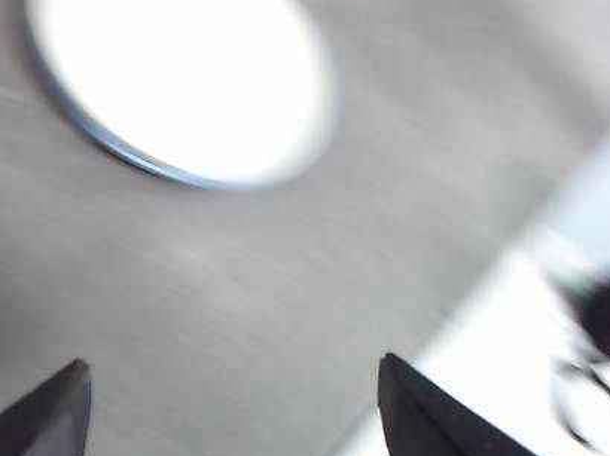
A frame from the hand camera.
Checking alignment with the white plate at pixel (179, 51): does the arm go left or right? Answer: left
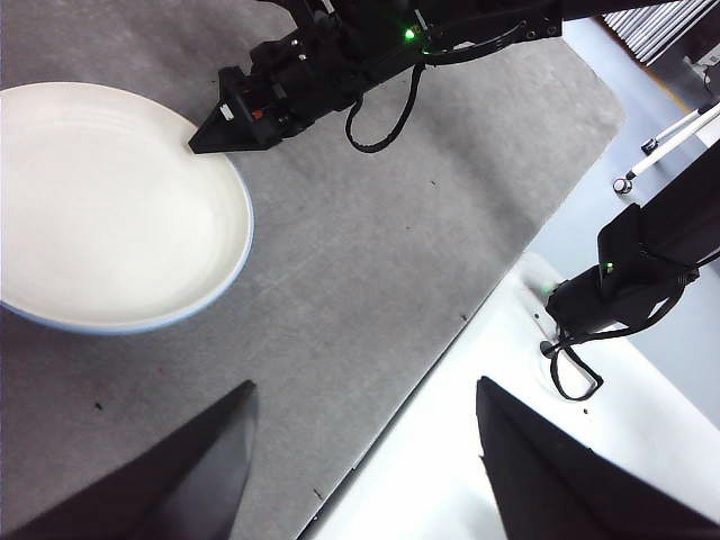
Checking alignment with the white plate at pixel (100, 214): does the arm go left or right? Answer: left
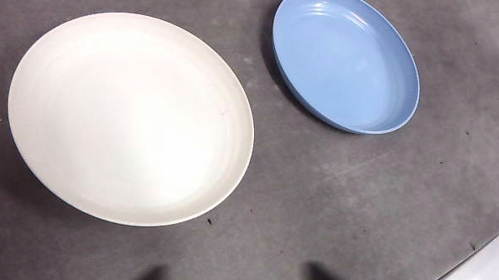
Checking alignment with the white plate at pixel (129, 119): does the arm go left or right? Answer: left
